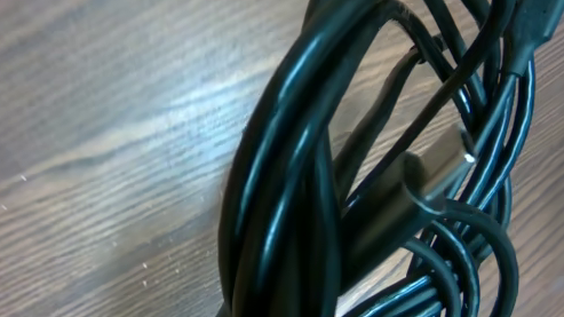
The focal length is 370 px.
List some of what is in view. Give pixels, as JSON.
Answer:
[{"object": "metal-tipped plug", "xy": [449, 165]}, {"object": "cords", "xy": [301, 197]}]

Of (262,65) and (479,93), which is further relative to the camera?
(262,65)

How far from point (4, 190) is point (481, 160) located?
24.8cm

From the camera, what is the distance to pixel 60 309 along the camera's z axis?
0.214 m

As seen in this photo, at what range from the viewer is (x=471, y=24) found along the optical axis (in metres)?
0.299

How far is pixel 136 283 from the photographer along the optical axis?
225 mm

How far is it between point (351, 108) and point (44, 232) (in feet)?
0.702

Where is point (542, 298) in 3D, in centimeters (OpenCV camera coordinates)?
(20.3, 10.9, 28.5)

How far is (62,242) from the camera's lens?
219mm

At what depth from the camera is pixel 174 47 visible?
24.7cm

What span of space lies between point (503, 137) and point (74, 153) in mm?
225

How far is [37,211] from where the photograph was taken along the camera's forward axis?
8.58 inches

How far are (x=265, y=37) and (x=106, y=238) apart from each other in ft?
0.551

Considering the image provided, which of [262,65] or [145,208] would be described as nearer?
[145,208]

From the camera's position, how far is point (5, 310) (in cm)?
20.8

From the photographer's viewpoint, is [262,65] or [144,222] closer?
[144,222]

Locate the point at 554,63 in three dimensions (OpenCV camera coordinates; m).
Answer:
(0.226, -0.079, 0.312)

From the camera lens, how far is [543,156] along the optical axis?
0.982 ft
